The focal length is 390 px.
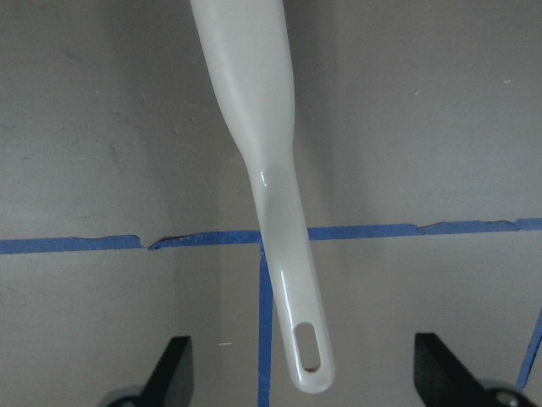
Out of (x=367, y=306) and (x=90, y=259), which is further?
(x=367, y=306)

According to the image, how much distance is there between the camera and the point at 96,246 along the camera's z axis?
10.02 inches

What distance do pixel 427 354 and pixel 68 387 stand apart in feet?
0.912

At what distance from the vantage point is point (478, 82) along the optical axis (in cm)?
24.8

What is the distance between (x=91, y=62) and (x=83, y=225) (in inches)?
3.95

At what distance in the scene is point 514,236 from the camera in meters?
0.298

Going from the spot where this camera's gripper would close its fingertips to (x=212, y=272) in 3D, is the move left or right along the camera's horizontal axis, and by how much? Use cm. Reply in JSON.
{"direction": "left", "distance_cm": 5.6}

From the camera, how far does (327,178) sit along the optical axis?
25.8cm

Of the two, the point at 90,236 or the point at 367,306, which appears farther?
the point at 367,306

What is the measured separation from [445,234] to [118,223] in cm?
22.9

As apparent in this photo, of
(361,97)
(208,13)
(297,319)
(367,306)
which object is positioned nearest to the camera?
(208,13)

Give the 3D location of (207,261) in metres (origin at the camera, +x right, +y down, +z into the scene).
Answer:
(-0.047, 0.042, 0.270)

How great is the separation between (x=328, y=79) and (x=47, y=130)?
16.6 cm

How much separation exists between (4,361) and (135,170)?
17.7cm

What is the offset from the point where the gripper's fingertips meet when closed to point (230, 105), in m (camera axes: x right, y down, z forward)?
(-0.032, -0.105, 0.024)

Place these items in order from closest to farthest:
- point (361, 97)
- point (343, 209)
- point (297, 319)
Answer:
point (297, 319), point (361, 97), point (343, 209)

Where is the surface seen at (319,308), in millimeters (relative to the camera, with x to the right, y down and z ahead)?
(23, 57, 208)

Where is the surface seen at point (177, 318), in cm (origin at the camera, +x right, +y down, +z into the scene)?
(-7.2, 8.5, 28.5)

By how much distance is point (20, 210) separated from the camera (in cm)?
23.9

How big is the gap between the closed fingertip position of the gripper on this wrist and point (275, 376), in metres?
0.180

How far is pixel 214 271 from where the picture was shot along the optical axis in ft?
0.899

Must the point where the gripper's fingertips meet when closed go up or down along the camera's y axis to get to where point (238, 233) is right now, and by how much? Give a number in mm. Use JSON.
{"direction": "up", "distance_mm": 38}

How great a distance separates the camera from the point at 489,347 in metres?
0.340

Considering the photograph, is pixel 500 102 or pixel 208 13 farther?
pixel 500 102

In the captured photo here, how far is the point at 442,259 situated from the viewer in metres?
0.297

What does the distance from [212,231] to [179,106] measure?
0.276ft

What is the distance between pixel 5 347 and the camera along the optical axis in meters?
0.274
